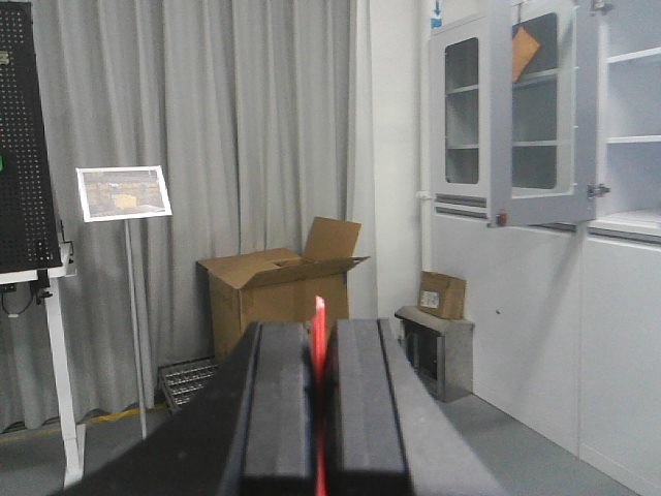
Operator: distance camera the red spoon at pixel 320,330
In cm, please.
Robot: 10 cm.
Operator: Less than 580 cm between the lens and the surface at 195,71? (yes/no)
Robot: Yes.
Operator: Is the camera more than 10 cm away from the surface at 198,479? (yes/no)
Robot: No.
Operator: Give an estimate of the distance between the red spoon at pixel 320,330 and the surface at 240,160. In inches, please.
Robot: 98 in.
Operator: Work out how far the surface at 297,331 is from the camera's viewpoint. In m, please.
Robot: 0.11 m.
